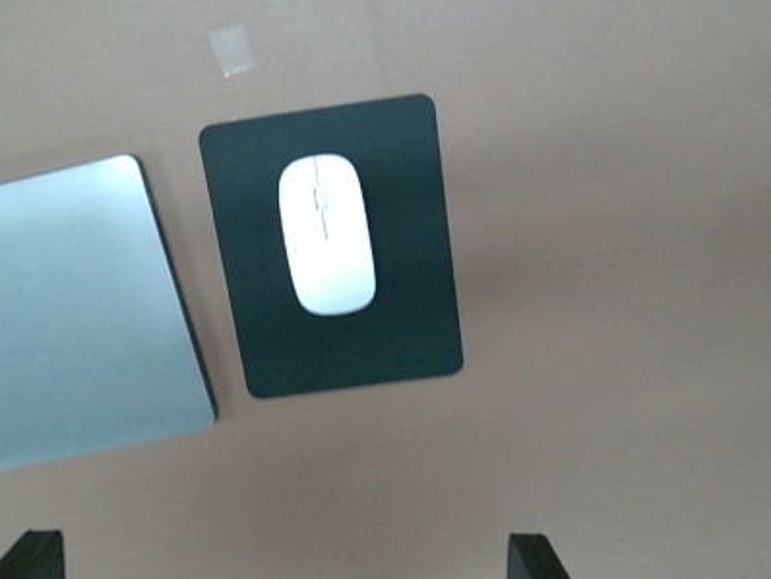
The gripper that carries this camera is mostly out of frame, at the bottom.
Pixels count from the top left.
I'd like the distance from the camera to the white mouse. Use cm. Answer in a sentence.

It's about 51.7 cm away.

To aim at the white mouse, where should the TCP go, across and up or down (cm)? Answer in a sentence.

0.3 cm to the right and 4.9 cm up should do it.

